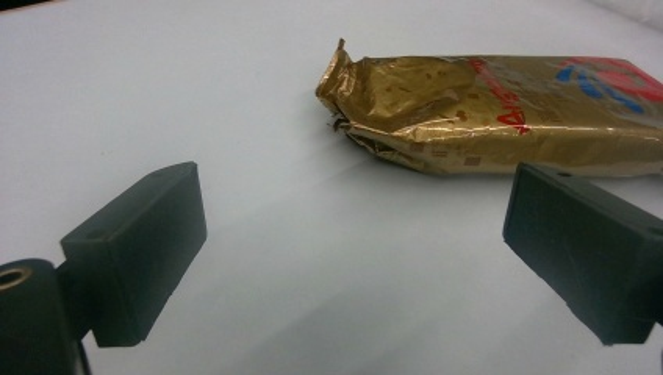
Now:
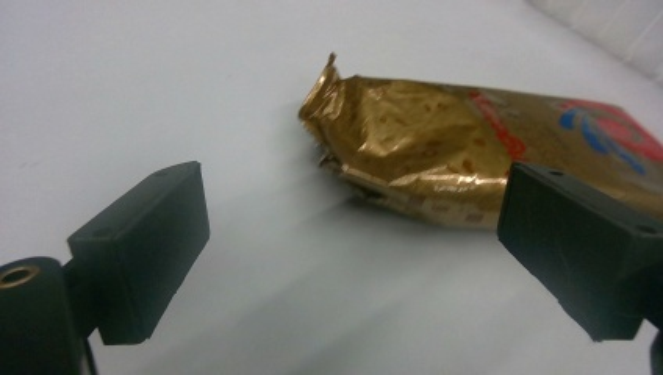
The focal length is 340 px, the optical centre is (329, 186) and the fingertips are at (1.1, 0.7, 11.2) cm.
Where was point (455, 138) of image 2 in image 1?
[452, 95]
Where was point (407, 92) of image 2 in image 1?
[410, 66]
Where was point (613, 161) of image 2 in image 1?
[609, 104]
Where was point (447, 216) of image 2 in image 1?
[448, 161]
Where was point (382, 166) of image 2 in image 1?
[387, 123]
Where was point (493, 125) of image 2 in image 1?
[488, 83]
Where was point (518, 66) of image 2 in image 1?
[522, 37]
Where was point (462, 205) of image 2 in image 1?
[458, 149]
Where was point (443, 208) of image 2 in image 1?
[442, 153]
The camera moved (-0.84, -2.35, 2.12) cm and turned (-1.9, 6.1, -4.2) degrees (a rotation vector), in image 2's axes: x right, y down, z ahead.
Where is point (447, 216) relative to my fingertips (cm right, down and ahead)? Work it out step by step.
In image 1: (448, 161)
Lens distortion: small
Corrected for the turn = (448, 161) rotated by (1.9, -6.1, 4.2) degrees = (411, 158)
Disparity in y = 158 − 216 = -58 px
Pixels from centre = 158 − 186 = -28 px
Depth = (focal length × move down − pixels from centre × move ahead) / disparity = (340 × (-2.35) − (-28) × 2.12) / (-58) = (-799 − (-59.36)) / (-58) = -739.64 / (-58) = 12.8 cm
Right of the camera = (x − centre x) × depth / focal length = (447 − 329) × 12.8 / 340 = 4.4 cm
Down from the camera = (y − centre y) × depth / focal length = (216 − 186) × 12.8 / 340 = 1.1 cm
Offset = (right, down, depth) − fingertips = (4.4, 1.1, 12.8) − (1.1, 0.7, 11.2) = (3.3, 0.4, 1.6) cm
Between the fingers? maybe
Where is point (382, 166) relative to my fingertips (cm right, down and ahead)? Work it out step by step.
In image 1: (387, 123)
Lens distortion: small
Corrected for the turn = (387, 123) rotated by (1.9, -6.1, 4.2) degrees = (355, 115)
Disparity in y = 115 − 166 = -51 px
Pixels from centre = 115 − 186 = -71 px
Depth = (focal length × move down − pixels from centre × move ahead) / disparity = (340 × (-2.35) − (-71) × 2.12) / (-51) = (-799 − (-150.52)) / (-51) = -648.48 / (-51) = 12.7 cm
Right of the camera = (x − centre x) × depth / focal length = (382 − 329) × 12.7 / 340 = 2.0 cm
Down from the camera = (y − centre y) × depth / focal length = (166 − 186) × 12.7 / 340 = -0.7 cm
Offset = (right, down, depth) − fingertips = (2.0, -0.7, 12.7) − (1.1, 0.7, 11.2) = (0.9, -1.4, 1.5) cm
Between the fingers? no
